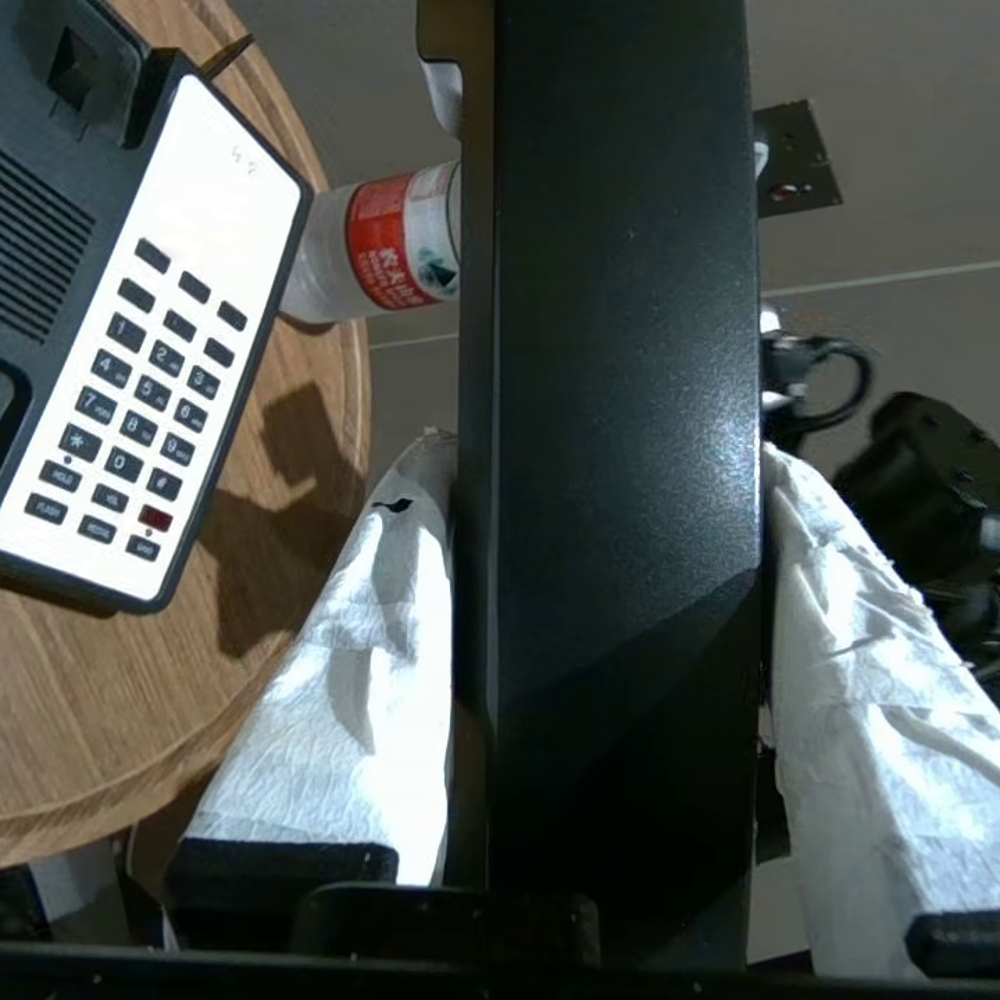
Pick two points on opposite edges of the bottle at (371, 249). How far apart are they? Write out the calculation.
Physical span ≈ 6.0 cm
Opposite edges: (359, 183), (383, 312)
Apparent span = √((383 - 359)² + (312 - 183)²) = 131 px
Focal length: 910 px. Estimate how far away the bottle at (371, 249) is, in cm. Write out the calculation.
Distance = focal length × physical span / apparent span = 910 × 6.0 / 131 = 41.7 cm
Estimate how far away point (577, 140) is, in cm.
9.6
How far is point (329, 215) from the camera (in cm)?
43.4
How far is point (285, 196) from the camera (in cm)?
40.5
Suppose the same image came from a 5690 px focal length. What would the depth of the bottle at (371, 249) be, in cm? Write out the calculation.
Distance = focal length × physical span / apparent span = 5690 × 6.0 / 131 = 260.6 cm
